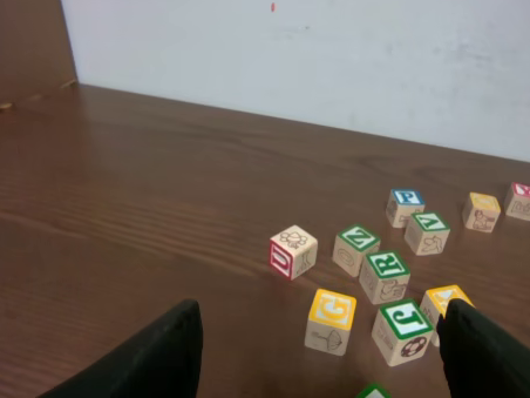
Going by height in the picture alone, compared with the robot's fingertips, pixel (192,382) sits lower.
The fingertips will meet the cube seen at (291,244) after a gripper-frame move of 2.3 centimetres left, 11.1 centimetres down and 19.4 centimetres forward.
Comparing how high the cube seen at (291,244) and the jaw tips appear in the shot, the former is higher.
